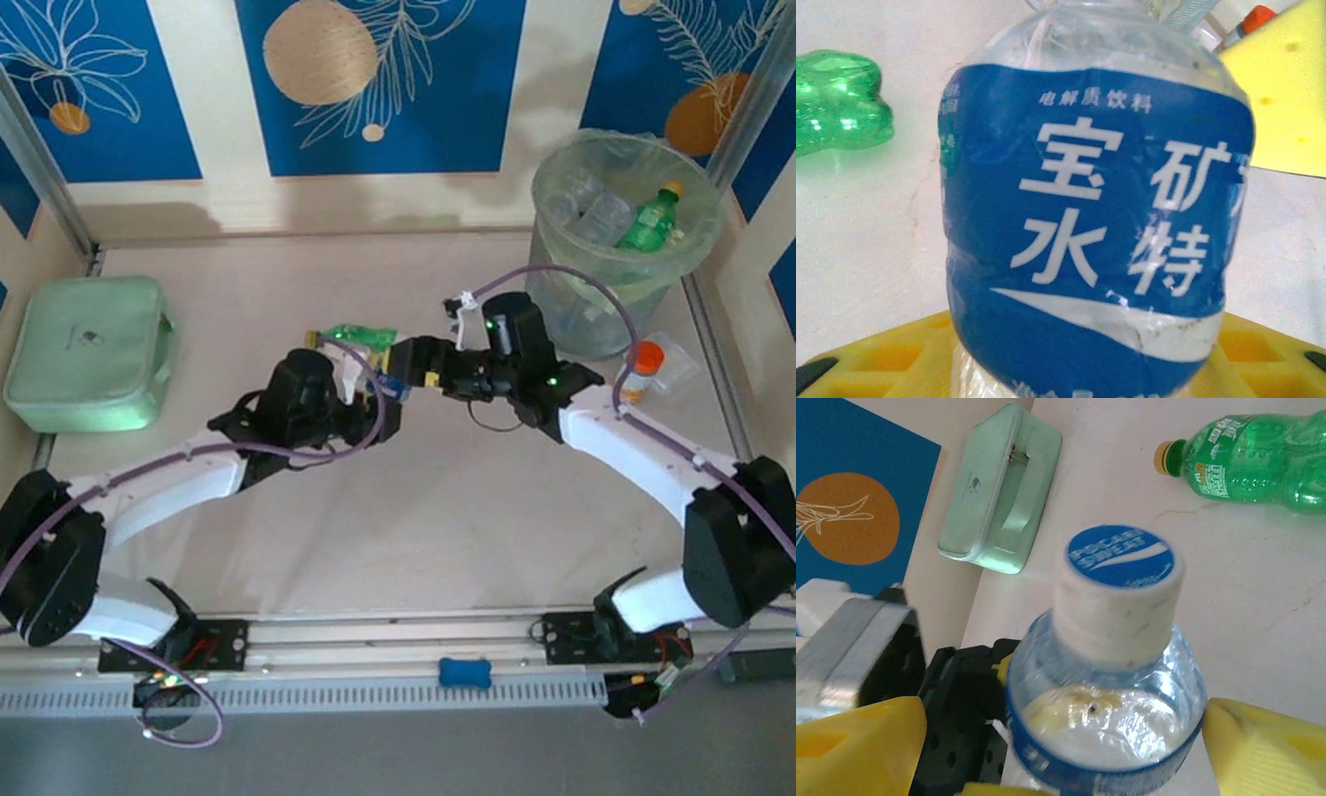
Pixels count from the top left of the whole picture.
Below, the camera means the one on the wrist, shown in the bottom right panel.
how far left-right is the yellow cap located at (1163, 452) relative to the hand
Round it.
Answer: right: 9 centimeters
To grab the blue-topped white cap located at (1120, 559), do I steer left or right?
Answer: right
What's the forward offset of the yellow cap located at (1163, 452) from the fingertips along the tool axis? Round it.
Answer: 25 centimeters
